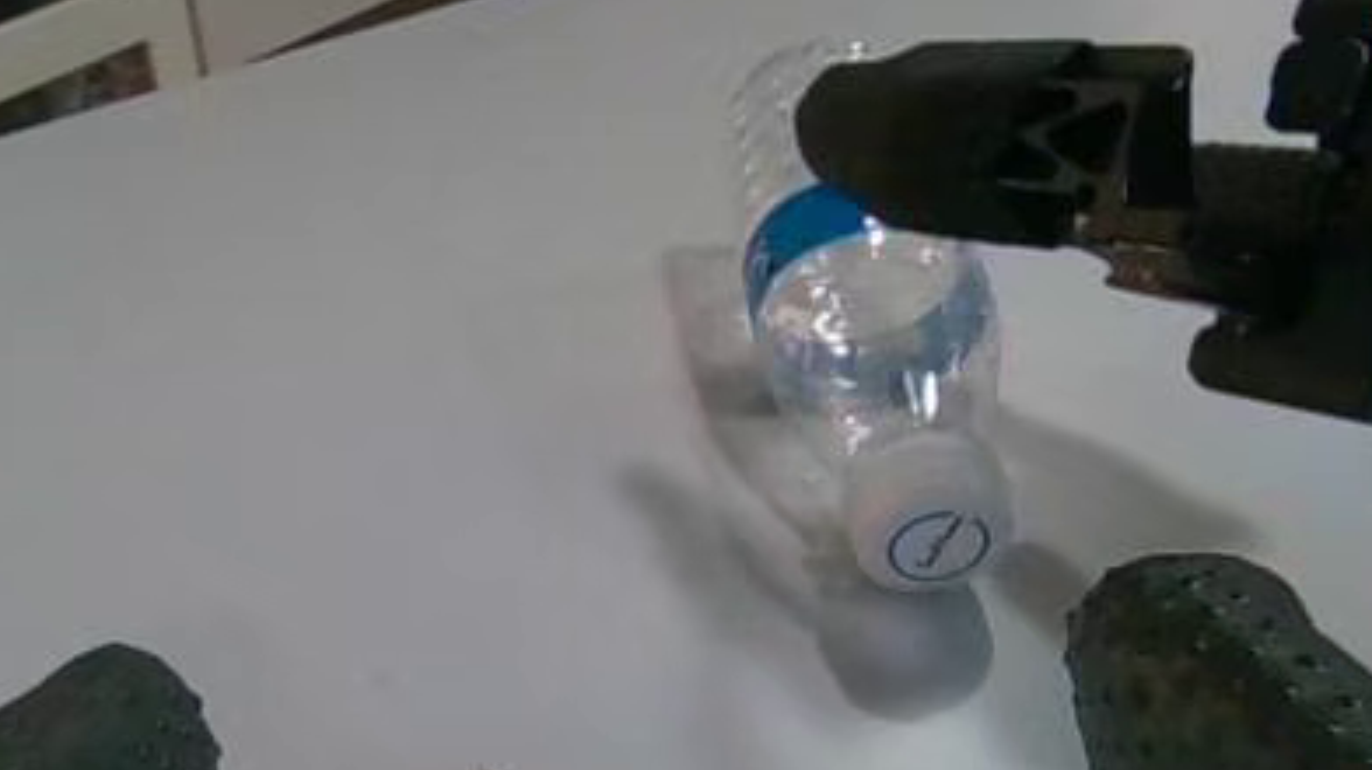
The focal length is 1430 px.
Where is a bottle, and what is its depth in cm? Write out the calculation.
Pixel: (866, 313)
Edge pixels: (761, 353), (984, 279)
Size in the image = sqrt((984 - 761)**2 + (353 - 279)**2) = 235 px
Real size ~ 4.9 cm
Distance from the camera = focal length * real size / size in the image = 1430 * 4.9 / 235 = 29.8 cm
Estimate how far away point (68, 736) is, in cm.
8.3
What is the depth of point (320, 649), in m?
0.287
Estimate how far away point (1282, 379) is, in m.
0.207
